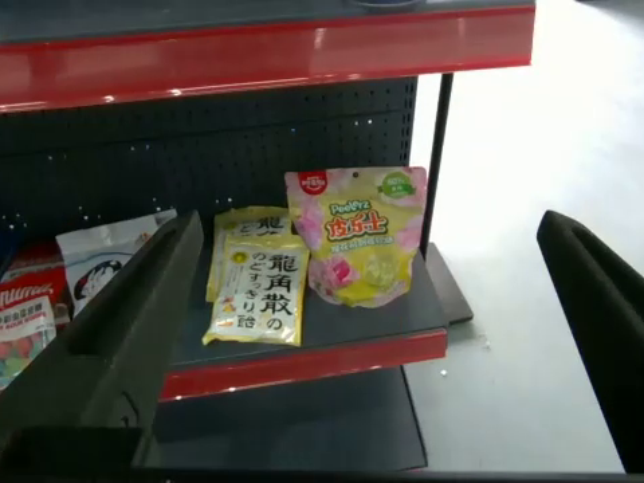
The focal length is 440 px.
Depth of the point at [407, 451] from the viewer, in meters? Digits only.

0.889

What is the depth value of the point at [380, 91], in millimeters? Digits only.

696

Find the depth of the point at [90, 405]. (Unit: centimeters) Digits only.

6.9

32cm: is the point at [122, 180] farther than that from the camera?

Yes

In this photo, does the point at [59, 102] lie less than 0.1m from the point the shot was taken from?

No

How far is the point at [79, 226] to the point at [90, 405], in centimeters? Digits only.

80.4

